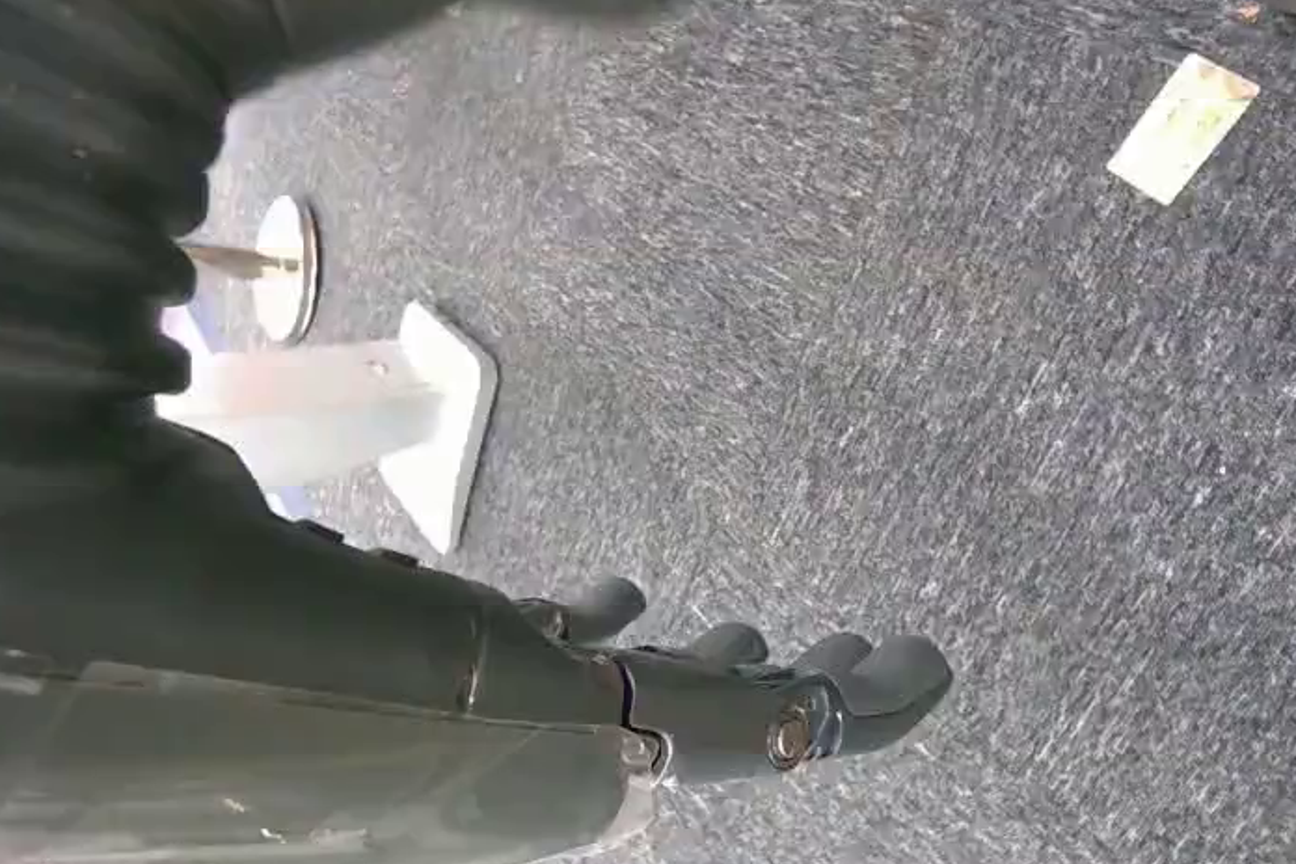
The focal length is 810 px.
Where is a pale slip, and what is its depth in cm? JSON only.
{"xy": [1185, 129], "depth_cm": 55.0}
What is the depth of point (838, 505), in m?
0.748
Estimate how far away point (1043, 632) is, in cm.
62.5
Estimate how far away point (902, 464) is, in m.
0.702
